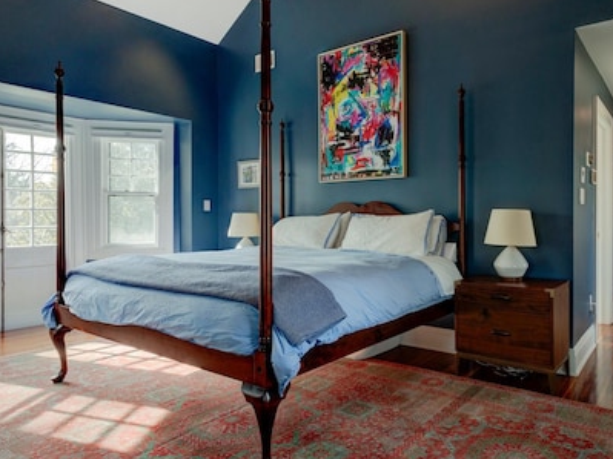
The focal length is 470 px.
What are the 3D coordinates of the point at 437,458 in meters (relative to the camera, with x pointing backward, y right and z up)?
(-1.98, 0.56, -0.98)

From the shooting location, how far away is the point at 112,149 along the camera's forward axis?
539 cm

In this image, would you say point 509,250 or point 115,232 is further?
point 115,232

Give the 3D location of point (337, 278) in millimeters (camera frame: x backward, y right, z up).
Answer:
(-2424, 167, -253)

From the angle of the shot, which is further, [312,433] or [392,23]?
[392,23]

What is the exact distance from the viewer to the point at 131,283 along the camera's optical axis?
263cm

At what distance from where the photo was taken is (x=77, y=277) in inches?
121

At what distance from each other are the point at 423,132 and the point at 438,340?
171 centimetres

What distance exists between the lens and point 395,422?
2.34m

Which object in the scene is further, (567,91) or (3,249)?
(3,249)

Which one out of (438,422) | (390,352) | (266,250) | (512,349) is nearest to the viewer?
(266,250)

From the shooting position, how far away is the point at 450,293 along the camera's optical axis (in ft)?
10.5

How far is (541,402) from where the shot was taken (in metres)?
2.52

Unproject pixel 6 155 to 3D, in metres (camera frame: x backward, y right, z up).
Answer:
(-4.81, -2.84, 0.71)

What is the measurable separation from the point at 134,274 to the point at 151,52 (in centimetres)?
323

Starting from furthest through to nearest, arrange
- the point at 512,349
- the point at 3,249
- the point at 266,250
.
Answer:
the point at 3,249, the point at 512,349, the point at 266,250

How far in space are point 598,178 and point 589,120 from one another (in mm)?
874

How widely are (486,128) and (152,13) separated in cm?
362

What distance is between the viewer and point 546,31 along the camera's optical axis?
3.15 metres

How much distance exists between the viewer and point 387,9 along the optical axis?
4.05 metres

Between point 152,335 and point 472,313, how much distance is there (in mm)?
1934

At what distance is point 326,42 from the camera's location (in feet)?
14.8

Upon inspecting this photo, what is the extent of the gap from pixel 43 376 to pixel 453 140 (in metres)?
3.36
